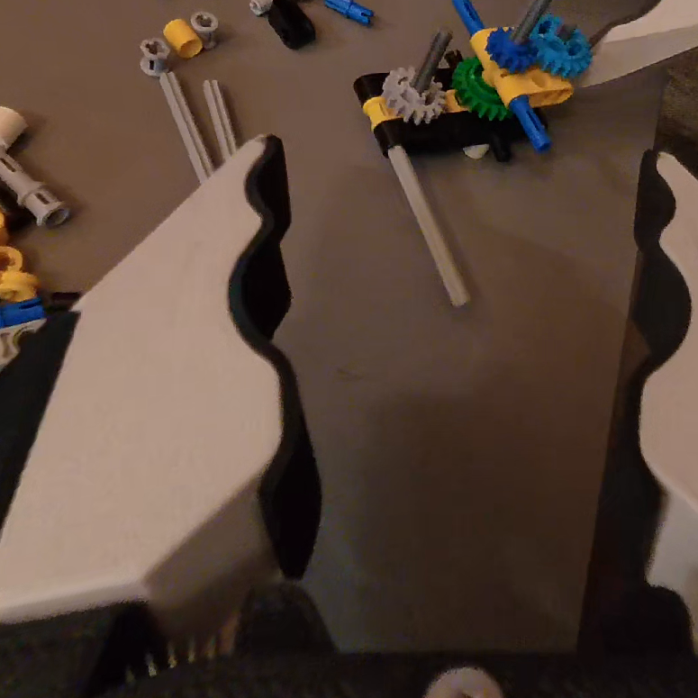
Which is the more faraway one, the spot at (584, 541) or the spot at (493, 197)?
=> The spot at (493, 197).
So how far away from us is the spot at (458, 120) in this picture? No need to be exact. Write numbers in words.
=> Nineteen centimetres.
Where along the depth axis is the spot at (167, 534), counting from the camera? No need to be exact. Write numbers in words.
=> Seven centimetres.
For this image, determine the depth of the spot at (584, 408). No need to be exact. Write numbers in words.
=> Nineteen centimetres.
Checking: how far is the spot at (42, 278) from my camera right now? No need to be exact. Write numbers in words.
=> Seventeen centimetres.
